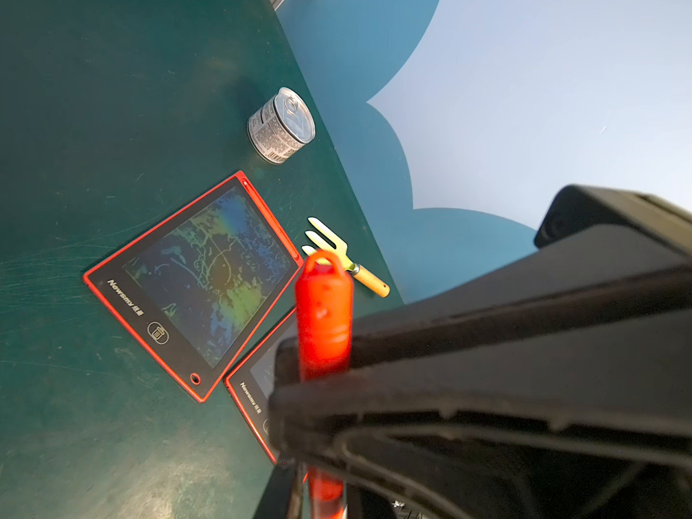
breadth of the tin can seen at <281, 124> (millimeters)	90
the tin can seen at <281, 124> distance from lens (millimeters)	418
